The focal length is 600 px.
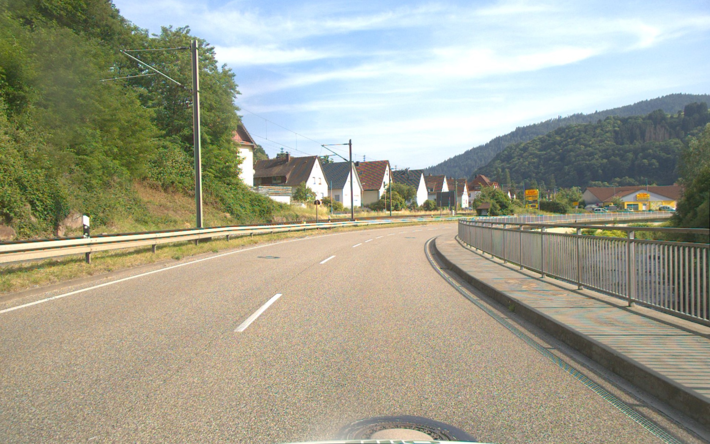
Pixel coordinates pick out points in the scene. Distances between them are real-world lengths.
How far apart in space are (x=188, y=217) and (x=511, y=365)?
1493 inches

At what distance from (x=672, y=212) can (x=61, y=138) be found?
59.2 meters

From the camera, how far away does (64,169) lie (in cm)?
2732

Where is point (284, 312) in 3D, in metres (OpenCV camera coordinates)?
(-1.21, 1.43, 9.50)

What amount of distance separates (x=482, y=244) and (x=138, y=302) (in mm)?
15713

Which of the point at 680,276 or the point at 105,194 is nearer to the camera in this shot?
the point at 680,276

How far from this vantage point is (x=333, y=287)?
13000 millimetres

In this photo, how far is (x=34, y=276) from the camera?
11320mm

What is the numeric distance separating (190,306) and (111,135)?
1036 inches

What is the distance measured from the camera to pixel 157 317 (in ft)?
28.9

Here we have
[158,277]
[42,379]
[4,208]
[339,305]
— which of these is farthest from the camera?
[4,208]

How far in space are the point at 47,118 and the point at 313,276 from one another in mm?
19118

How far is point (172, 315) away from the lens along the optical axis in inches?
354

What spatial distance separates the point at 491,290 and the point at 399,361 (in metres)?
6.47

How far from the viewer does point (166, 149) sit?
44605 millimetres

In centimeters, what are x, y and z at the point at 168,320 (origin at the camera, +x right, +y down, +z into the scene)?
(-273, 138, 845)

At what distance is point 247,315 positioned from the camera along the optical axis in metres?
9.08

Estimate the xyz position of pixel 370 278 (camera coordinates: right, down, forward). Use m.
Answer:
(0.25, 1.46, 15.21)

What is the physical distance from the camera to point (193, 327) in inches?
317

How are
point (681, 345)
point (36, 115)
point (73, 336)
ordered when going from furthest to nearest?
point (36, 115) > point (73, 336) > point (681, 345)

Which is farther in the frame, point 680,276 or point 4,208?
point 4,208

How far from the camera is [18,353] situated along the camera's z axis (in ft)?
20.9

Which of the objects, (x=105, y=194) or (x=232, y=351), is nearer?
(x=232, y=351)
